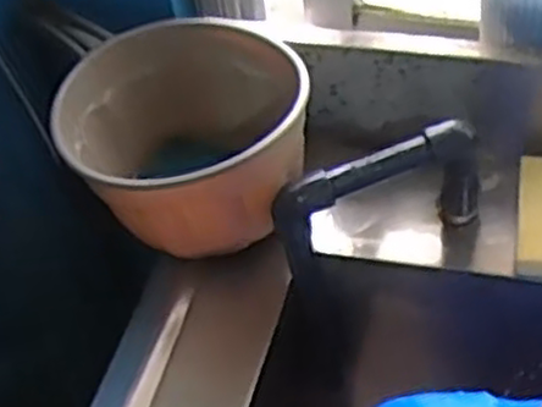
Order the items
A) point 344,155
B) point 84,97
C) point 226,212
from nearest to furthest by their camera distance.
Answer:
point 226,212 → point 84,97 → point 344,155

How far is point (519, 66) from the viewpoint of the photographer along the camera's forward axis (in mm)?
603

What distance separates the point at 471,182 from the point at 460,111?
70mm

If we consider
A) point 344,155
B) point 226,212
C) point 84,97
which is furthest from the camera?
point 344,155

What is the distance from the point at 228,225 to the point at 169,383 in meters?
0.11

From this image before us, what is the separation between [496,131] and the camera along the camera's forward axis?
659 millimetres

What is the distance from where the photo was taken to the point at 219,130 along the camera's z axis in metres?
0.70

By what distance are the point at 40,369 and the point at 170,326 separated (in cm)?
23.1

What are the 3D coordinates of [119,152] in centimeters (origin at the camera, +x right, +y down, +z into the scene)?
(-11.3, -3.9, 66.6)

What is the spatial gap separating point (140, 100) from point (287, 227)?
0.18m

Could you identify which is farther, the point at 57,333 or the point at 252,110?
the point at 57,333

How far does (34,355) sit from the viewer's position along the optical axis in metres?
0.77

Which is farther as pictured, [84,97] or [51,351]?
[51,351]

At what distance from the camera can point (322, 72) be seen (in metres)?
0.66

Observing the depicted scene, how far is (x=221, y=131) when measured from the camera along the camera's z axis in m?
0.70

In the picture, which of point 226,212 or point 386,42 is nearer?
point 226,212

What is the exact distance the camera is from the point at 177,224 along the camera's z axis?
0.58 metres

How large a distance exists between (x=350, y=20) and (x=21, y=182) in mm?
312

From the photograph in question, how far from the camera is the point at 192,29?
2.173 ft

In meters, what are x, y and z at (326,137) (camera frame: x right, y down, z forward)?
(0.046, -0.055, 0.707)

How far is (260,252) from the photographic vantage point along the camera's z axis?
65.1 cm

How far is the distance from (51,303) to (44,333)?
0.086 ft

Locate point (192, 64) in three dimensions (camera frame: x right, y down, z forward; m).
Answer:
(-0.060, -0.108, 0.672)
